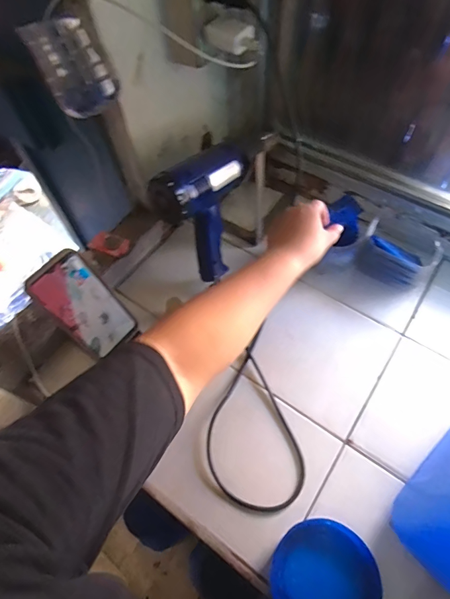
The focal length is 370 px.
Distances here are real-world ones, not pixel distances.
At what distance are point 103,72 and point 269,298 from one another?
12.59 inches

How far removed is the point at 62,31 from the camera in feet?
1.261

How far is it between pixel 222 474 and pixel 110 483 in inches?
12.37

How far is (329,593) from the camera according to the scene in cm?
42.8

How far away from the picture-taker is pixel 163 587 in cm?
103.4

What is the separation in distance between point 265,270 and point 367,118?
448mm

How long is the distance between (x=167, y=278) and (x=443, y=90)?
0.547 m

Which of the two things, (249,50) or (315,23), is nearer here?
(249,50)

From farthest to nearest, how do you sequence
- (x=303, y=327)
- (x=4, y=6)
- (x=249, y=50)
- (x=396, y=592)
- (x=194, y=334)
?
1. (x=4, y=6)
2. (x=303, y=327)
3. (x=249, y=50)
4. (x=396, y=592)
5. (x=194, y=334)

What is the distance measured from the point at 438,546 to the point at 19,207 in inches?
78.89

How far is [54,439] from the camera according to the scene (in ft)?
0.699

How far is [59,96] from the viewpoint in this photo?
0.428m

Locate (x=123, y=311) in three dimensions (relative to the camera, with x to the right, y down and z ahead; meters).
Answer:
(-0.144, 0.017, 0.528)

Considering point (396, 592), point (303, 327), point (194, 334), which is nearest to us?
point (194, 334)

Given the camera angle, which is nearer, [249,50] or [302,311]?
[249,50]

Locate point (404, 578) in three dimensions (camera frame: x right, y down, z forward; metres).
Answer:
(0.209, 0.325, 0.434)

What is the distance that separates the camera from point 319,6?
596 millimetres

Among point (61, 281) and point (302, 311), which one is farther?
point (302, 311)

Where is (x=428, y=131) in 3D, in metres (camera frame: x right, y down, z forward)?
(0.350, -0.289, 0.640)

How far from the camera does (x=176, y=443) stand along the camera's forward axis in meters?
0.507

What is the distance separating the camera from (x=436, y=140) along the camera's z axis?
63.7 cm

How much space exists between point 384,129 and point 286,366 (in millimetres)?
471

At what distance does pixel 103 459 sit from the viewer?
222 mm
